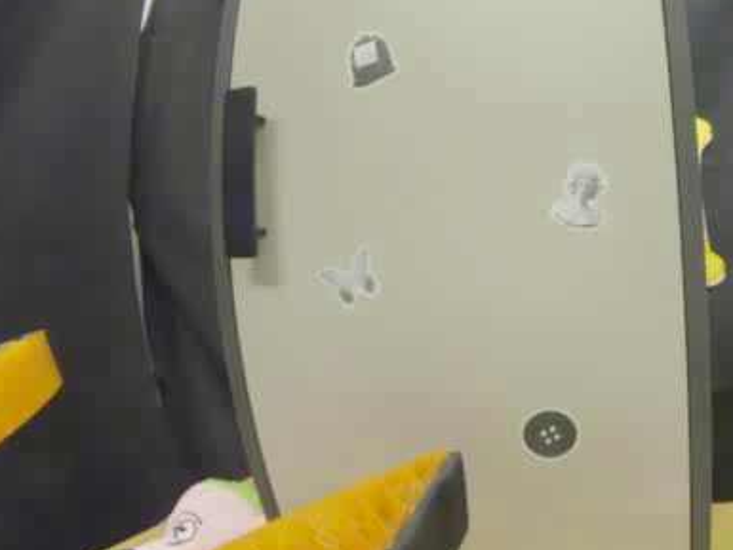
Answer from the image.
In this picture, how far from the camera is the point at [107, 0]? -> 115.6 centimetres
Hey, which is nearer the camera, the point at [726, 63] or the point at [522, 235]? -> the point at [522, 235]
camera to the point at [484, 115] distance pls -> 43.4 centimetres
The point at [638, 39] is how far from the camera? -> 37.8 centimetres
Need depth of the point at [130, 217] from the camera. -> 128.5 centimetres
